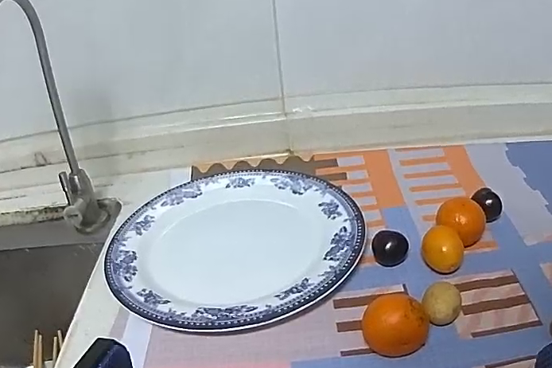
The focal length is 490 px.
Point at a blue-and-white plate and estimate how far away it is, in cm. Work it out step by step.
Position in the image: (239, 251)
Endpoints: (105, 273), (365, 229)
Apparent size = √((365 - 105)² + (273 - 229)²) = 264 px
Physical size ≈ 21.5 cm
Depth = focal length · physical size / apparent size = 490 · 21.5 / 264 = 39.9 cm
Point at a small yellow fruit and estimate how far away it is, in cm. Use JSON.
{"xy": [442, 301], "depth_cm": 31.0}
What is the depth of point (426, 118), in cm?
54.2
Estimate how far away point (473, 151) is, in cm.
52.1
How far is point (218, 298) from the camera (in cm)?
34.9
